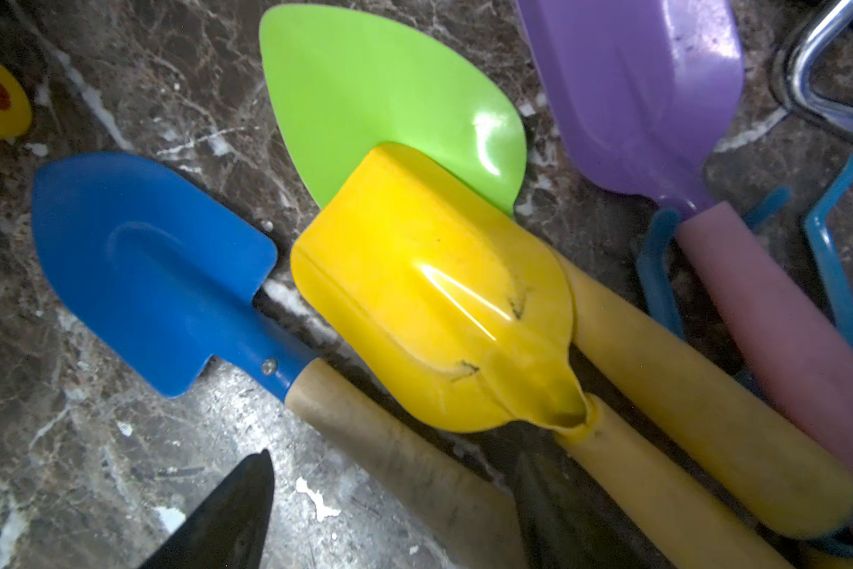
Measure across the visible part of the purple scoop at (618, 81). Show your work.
Actual span: about 6.6 cm
Opposite edges: (548, 99), (740, 51)
Apparent span = sqrt((740 - 548)^2 + (99 - 51)^2) = 198 px
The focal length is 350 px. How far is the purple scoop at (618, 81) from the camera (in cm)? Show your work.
Distance from the camera = focal length * actual span / apparent span = 350 * 6.6 / 198 = 11.7 cm
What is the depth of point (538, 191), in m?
0.131
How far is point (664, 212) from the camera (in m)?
0.108
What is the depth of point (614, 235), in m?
0.130
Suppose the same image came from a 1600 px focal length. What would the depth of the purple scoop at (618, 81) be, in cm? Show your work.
Distance from the camera = focal length * actual span / apparent span = 1600 * 6.6 / 198 = 53.3 cm
